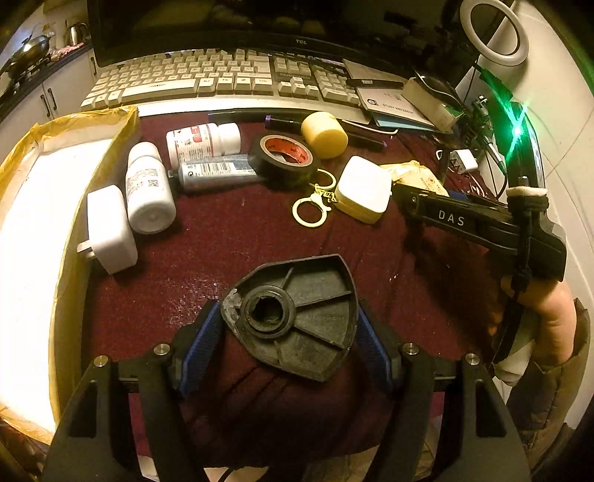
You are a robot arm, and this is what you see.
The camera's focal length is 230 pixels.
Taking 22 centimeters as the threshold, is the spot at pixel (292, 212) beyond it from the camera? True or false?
False.

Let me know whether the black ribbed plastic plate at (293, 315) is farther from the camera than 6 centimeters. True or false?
True.

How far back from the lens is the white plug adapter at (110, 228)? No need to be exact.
10 centimeters.

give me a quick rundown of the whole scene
A cluttered desk covered in dark red cloth, with a keyboard and monitor at the back and small items like bottles, tape and a plug adapter in the middle. Gripper jaws at the bottom are around a black ribbed plastic part, and a hand on the right holds a black device with a green light.

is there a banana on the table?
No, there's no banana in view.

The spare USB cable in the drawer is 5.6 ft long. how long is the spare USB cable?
The spare USB cable is 5.6 ft long.

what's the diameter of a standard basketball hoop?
18 inches, about 46 cm

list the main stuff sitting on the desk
Keyboard, white bottles, grey tube, tape roll, plug adapter, toy handcuffs, black plastic part, tray

